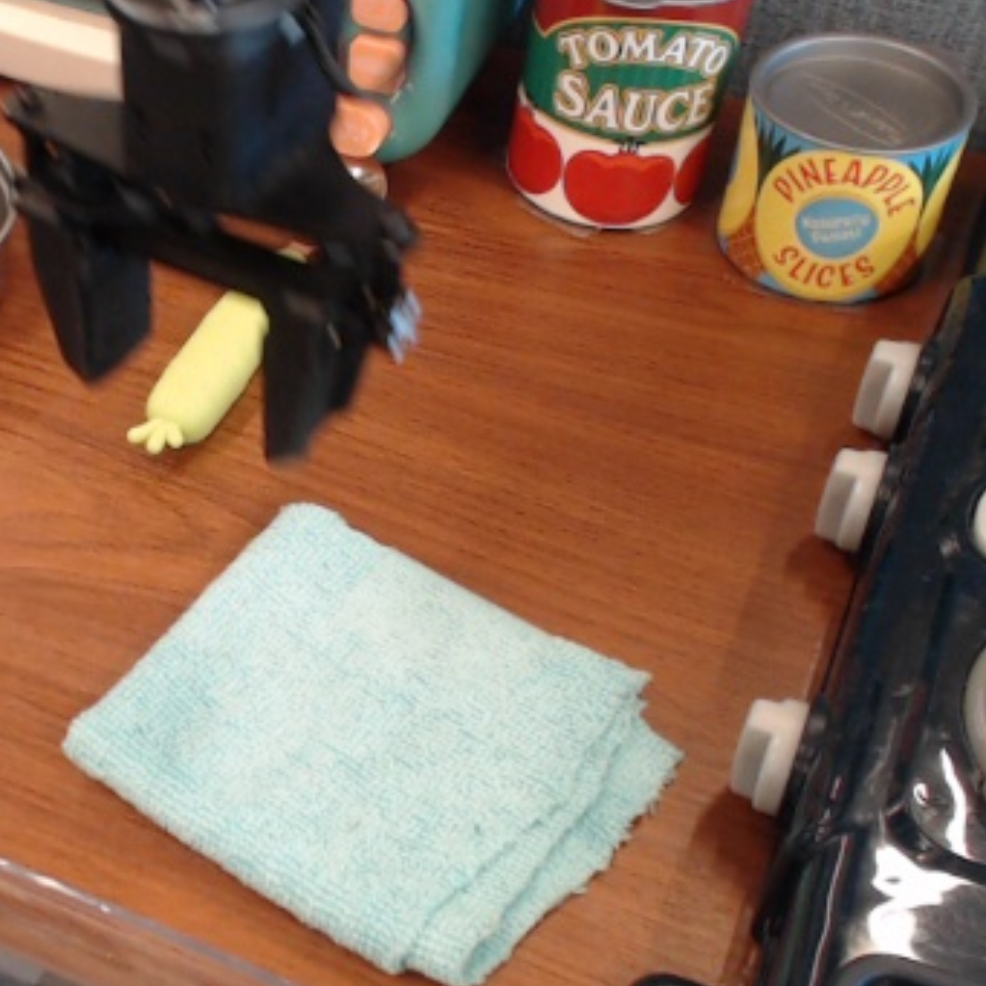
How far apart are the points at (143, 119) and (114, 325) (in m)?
0.071
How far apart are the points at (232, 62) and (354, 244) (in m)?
0.043
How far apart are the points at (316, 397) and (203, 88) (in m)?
0.071
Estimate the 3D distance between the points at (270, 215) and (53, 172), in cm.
6.0
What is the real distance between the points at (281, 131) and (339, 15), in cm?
2.8
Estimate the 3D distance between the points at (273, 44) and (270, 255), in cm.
4.9
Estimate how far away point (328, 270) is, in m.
0.366
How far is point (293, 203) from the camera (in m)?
0.364
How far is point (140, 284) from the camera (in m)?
0.423
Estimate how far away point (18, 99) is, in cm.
38.9
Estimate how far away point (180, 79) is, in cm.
34.7
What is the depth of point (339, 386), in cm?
40.6
